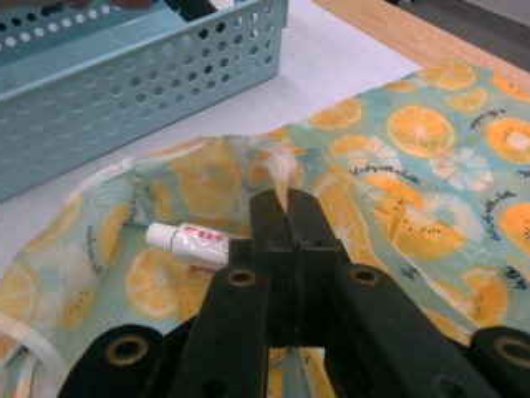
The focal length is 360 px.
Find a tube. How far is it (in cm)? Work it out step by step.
Location: (187, 242)
Opposite edges: (183, 261), (192, 224)
Size in pixels = √((192 − 183)² + (261 − 224)²) = 38 px
True size ≈ 2.0 cm
Depth = focal length × true size ÷ size in pixels = 360 × 2.0 ÷ 38 = 18.9 cm
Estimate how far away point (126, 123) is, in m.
0.28
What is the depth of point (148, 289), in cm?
22.1
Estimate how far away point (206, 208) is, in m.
0.21
